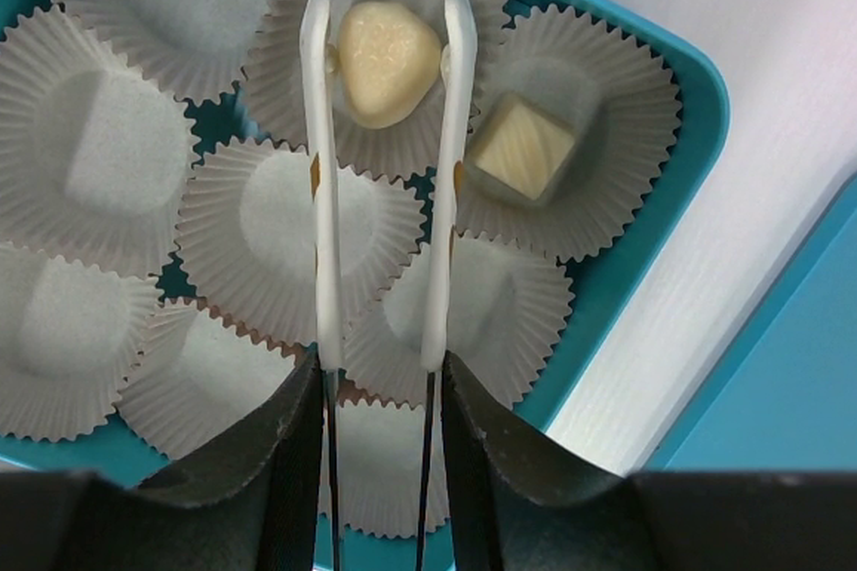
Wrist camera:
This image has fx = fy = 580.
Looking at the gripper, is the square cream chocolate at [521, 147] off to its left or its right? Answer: right
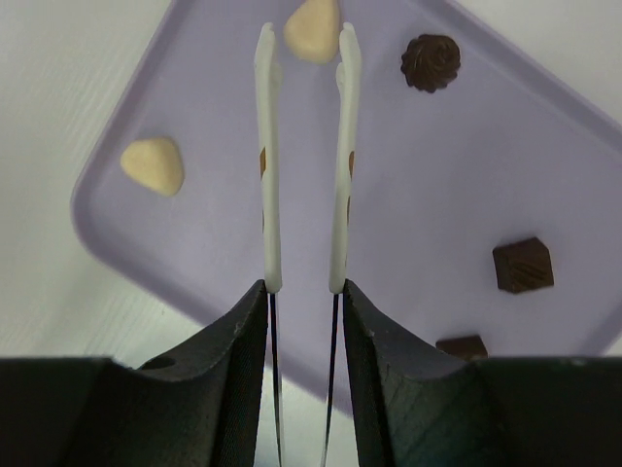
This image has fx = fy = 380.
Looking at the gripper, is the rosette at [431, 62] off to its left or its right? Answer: right
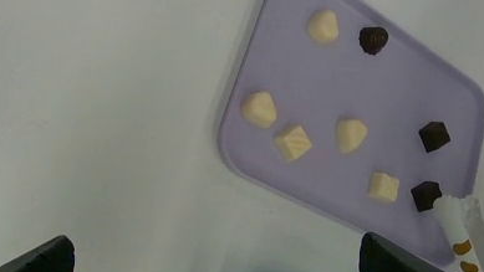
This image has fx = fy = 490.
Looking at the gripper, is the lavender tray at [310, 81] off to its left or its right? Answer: right
